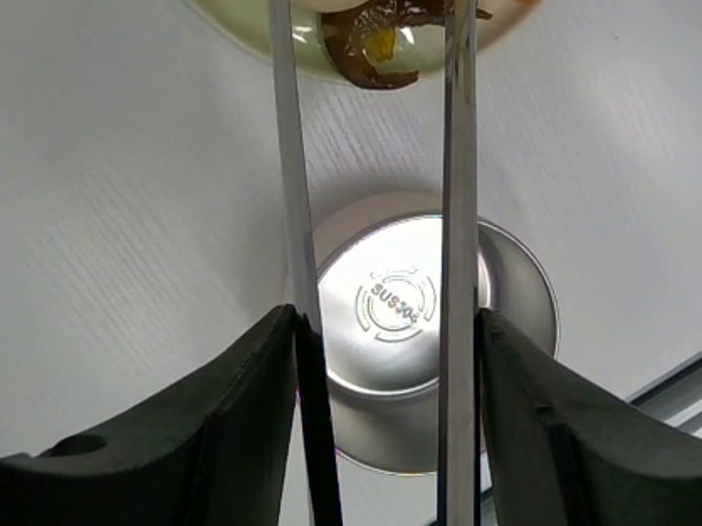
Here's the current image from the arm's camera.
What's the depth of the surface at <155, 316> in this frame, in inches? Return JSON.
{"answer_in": 12.2}

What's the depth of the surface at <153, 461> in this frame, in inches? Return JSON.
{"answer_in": 2.5}

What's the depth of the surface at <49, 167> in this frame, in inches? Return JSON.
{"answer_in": 11.2}

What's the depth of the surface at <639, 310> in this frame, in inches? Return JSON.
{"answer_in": 14.1}

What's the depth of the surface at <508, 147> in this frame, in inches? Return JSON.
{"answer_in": 12.5}

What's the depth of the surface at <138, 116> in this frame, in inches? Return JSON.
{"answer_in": 11.2}

